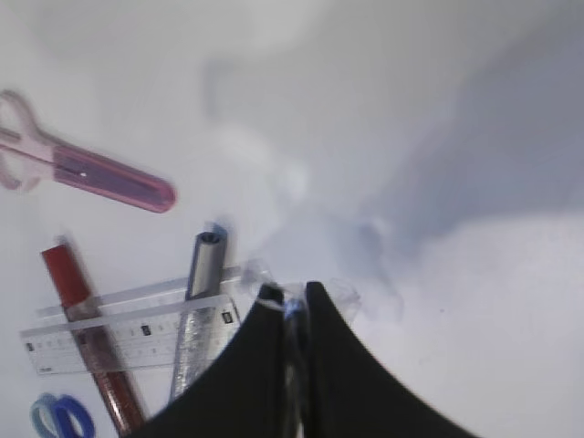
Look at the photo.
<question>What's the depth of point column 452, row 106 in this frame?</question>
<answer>approximately 14.2 centimeters</answer>
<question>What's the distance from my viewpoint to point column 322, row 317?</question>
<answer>approximately 9.7 centimeters</answer>
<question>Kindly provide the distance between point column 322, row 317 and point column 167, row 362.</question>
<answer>approximately 14.8 centimeters</answer>
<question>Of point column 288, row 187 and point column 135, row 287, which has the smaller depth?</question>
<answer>point column 288, row 187</answer>
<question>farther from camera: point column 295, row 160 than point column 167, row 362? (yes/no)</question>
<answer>no</answer>
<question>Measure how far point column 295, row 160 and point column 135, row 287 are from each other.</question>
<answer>approximately 11.8 centimeters</answer>
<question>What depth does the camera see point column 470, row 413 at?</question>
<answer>approximately 16.9 centimeters</answer>
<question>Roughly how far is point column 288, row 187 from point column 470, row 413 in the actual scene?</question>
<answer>approximately 10.9 centimeters</answer>
